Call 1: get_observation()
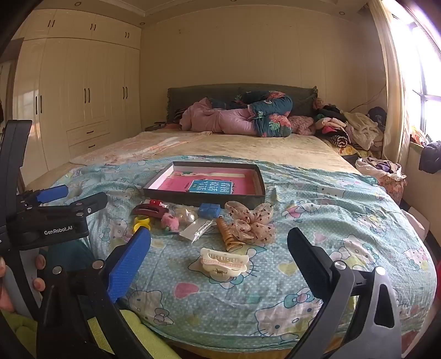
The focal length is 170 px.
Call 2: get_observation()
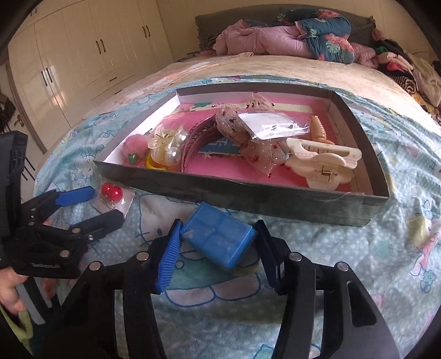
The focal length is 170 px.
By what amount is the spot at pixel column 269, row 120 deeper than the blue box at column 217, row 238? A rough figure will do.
50 mm

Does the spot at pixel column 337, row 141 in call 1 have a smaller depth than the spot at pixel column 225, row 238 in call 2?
no

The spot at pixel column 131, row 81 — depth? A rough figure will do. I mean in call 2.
1840 mm

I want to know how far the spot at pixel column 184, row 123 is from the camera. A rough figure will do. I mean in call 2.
253 mm

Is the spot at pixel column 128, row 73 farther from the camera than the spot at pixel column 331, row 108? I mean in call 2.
yes

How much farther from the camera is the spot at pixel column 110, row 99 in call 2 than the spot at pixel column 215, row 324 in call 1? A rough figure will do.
683 mm

